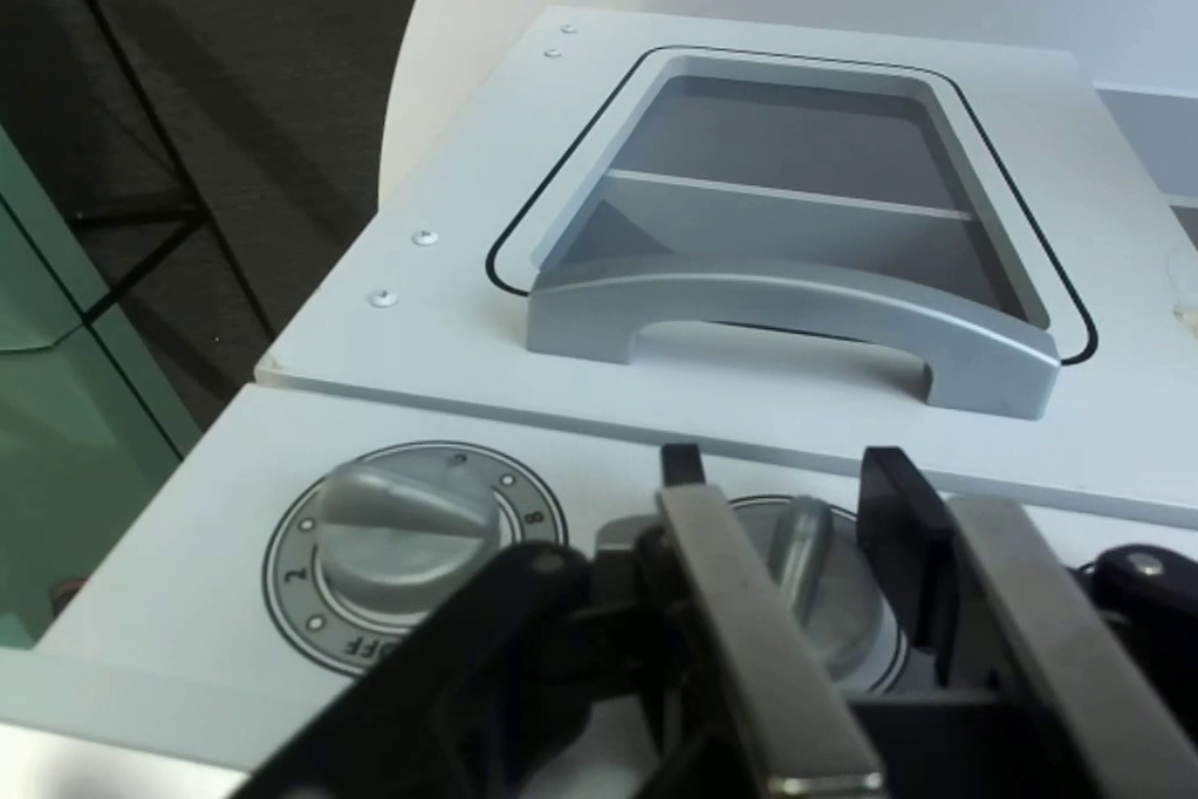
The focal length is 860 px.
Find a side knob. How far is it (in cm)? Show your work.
Position in the image: (409, 521)
Edge pixels: (317, 539), (500, 533)
Span in the image = sqrt((500 - 317)**2 + (539 - 533)**2) = 183 px
Real span ~ 3.3 cm
Distance from the camera = focal length * real span / span in the image = 860 * 3.3 / 183 = 15.5 cm
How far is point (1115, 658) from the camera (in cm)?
9.2
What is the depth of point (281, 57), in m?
1.286
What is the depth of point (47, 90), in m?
1.393
